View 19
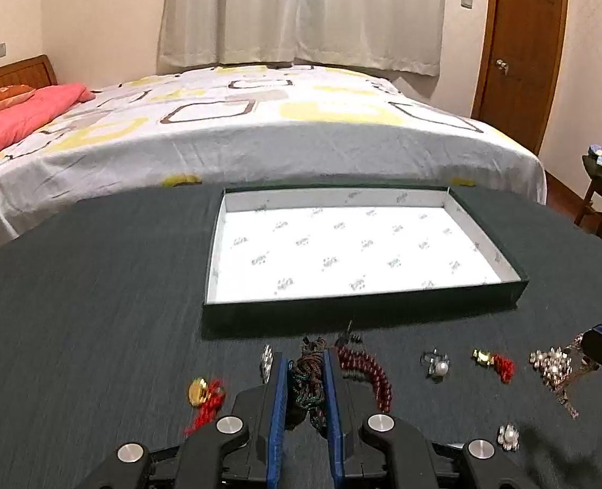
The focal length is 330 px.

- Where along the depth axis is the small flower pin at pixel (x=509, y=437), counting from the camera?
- 18.1 cm
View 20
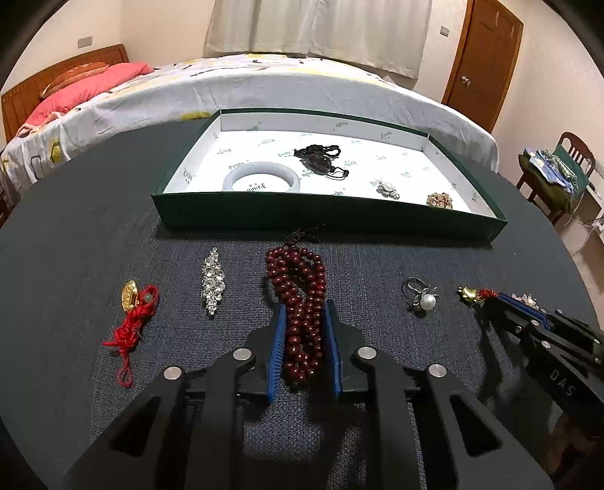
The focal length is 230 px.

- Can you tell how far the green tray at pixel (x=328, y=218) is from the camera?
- 16.3 cm
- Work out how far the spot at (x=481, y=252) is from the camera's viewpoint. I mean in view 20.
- 19.1 cm
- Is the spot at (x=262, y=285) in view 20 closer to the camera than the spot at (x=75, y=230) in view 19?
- yes
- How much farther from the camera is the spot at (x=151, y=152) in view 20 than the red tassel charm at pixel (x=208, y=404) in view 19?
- 5.6 cm
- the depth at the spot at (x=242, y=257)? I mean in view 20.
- 15.5 cm
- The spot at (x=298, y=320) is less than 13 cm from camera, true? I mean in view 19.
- no
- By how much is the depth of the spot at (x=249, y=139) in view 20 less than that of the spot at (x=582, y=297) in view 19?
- 4.7 cm
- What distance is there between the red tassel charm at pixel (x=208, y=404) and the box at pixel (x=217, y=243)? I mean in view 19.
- 18.6 cm
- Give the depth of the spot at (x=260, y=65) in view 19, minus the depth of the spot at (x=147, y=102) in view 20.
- 131.8 cm
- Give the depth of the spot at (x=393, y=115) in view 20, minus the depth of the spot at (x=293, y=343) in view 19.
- 16.9 cm
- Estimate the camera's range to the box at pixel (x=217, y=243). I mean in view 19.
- 35.0 cm
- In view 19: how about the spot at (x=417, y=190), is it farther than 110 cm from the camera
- no
